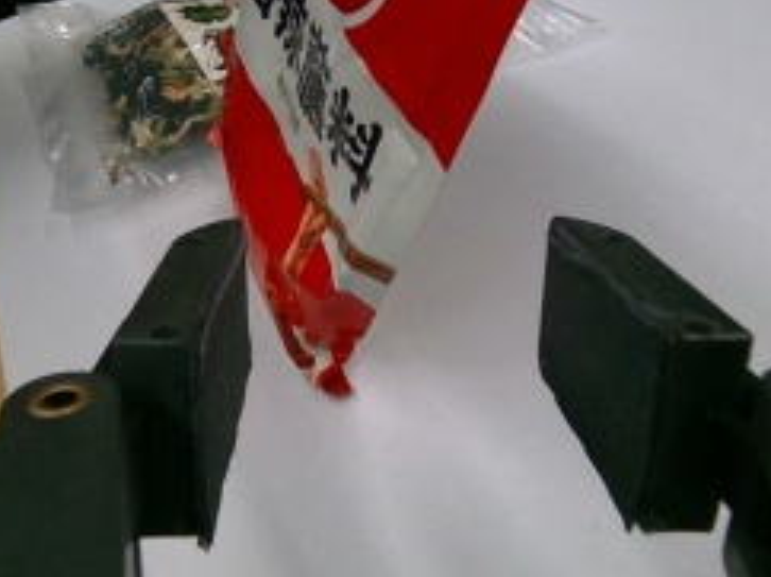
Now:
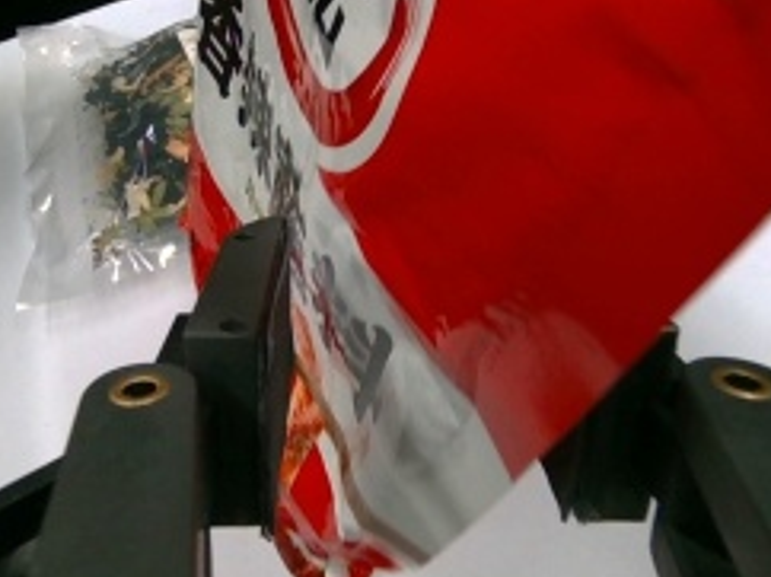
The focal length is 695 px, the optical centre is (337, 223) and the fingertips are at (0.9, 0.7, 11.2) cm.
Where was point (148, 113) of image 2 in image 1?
[143, 68]
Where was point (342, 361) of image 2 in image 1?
[346, 166]
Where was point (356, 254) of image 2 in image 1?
[365, 74]
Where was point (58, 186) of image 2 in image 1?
[71, 129]
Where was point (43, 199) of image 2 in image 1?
[58, 140]
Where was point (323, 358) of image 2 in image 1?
[331, 177]
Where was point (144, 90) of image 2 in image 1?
[137, 52]
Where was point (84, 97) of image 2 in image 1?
[82, 60]
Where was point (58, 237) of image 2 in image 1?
[76, 167]
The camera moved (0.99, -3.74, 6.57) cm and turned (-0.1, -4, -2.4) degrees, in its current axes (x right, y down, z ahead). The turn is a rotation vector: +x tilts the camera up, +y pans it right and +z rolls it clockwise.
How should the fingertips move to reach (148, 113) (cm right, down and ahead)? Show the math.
Match in image 1: (143, 68)
Lens distortion: small
With the camera's turn undone = (143, 68) rotated by (0.1, 4, 2.4) degrees = (201, 62)
Parallax in x = 201 − 148 = 53 px
Pixels from centre = 201 − 337 = -136 px
Depth = (focal length × move right − pixels from centre × move ahead) ÷ parallax = (695 × 0.99 − (-136) × 6.57) ÷ 53 = (688.05 − (-893.52)) ÷ 53 = 1581.57 ÷ 53 = 29.8 cm
Right of the camera = (x − centre x) × depth ÷ focal length = (148 − 337) × 29.8 ÷ 695 = -8.1 cm
Down from the camera = (y − centre y) × depth ÷ focal length = (113 − 223) × 29.8 ÷ 695 = -4.7 cm
Offset = (right, down, depth) − fingertips = (-8.1, -4.7, 29.8) − (0.9, 0.7, 11.2) = (-9.0, -5.4, 18.6) cm
Would closing now pinch that exact spot? no
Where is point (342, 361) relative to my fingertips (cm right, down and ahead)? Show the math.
Match in image 1: (346, 166)
Lens distortion: small
With the camera's turn undone = (346, 166) rotated by (0.1, 4, 2.4) degrees = (397, 166)
Parallax in y = 166 − 361 = -195 px
Pixels from centre = 166 − 223 = -57 px
Depth = (focal length × move down − pixels from centre × move ahead) ÷ parallax = (695 × (-3.74) − (-57) × 6.57) ÷ (-195) = (-2599.3 − (-374.49)) ÷ (-195) = -2224.81 ÷ (-195) = 11.4 cm
Right of the camera = (x − centre x) × depth ÷ focal length = (342 − 337) × 11.4 ÷ 695 = 0.1 cm
Down from the camera = (y − centre y) × depth ÷ focal length = (361 − 223) × 11.4 ÷ 695 = 2.3 cm
Offset = (right, down, depth) − fingertips = (0.1, 2.3, 11.4) − (0.9, 0.7, 11.2) = (-0.8, 1.6, 0.2) cm
Would closing now pinch that exact spot? maybe
